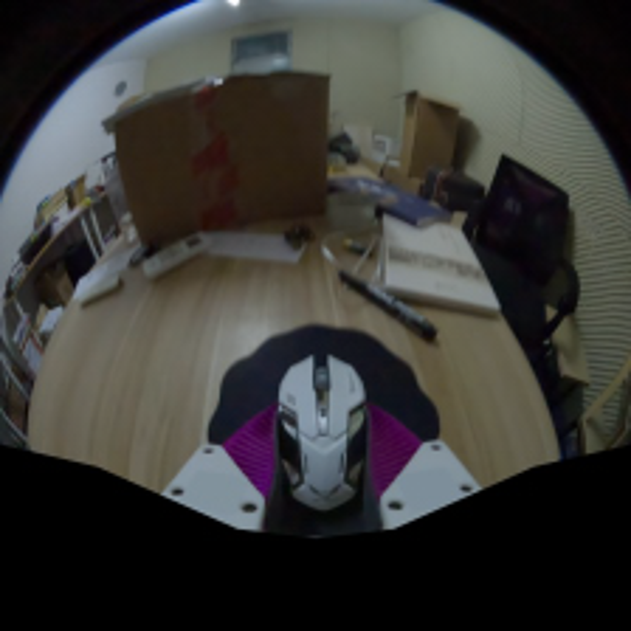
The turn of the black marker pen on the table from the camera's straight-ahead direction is 40°.
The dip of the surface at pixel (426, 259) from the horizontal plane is 1°.
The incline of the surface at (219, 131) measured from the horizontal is 89°.
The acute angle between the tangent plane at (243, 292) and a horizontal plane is 0°.
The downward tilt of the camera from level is 46°.
